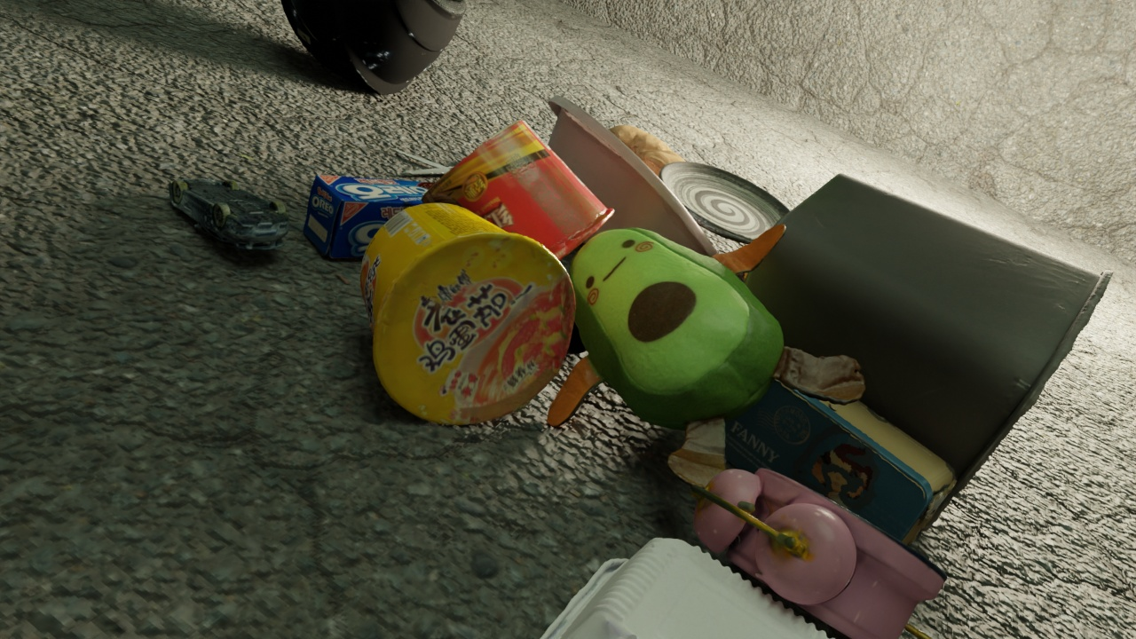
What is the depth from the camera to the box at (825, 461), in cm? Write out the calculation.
Edge pixels: (735, 415), (940, 504)
True size parallel to the image plane: about 16.6 cm
Size in the image = sqrt((940 - 735)^2 + (504 - 415)^2) = 223 px
Focal length: about 810 px
Distance = focal length * true size / size in the image = 810 * 16.6 / 223 = 60.3 cm
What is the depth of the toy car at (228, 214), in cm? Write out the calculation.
Edge pixels: (169, 184), (286, 233)
True size parallel to the image plane: about 10.2 cm
Size in the image = sqrt((286 - 169)^2 + (233 - 184)^2) = 127 px
Distance = focal length * true size / size in the image = 810 * 10.2 / 127 = 65.1 cm
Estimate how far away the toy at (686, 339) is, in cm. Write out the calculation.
Edge pixels: (556, 395), (862, 395)
True size parallel to the image plane: about 22.3 cm
Size in the image = 862 - 556 = 306 px
Distance = focal length * true size / size in the image = 810 * 22.3 / 306 = 59.0 cm
